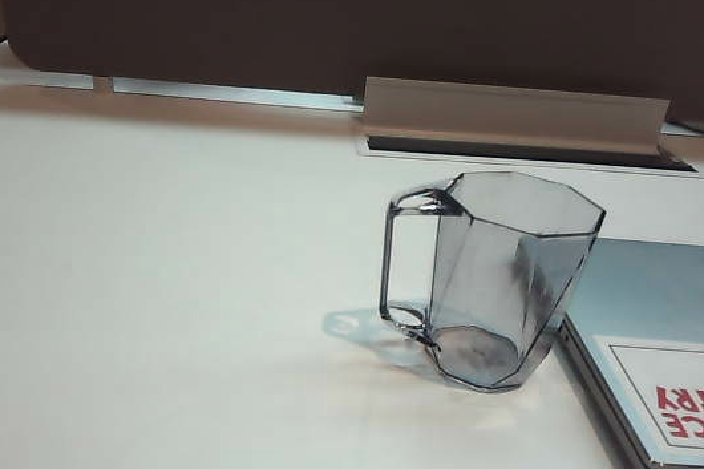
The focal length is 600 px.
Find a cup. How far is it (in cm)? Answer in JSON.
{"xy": [516, 234], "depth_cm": 27.6}
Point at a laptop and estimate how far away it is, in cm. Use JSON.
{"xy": [646, 327], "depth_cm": 36.5}
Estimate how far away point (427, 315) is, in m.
0.342
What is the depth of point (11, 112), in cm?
65.1
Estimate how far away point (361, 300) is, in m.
0.401
